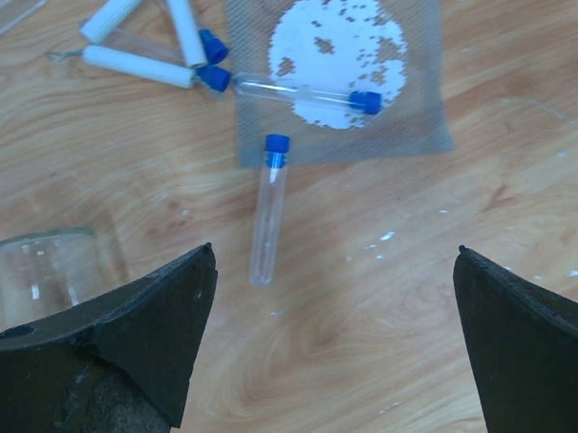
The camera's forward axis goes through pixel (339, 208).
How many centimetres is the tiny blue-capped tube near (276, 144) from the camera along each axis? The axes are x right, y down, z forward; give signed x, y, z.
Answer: [-3.3, -3.4, 22.1]
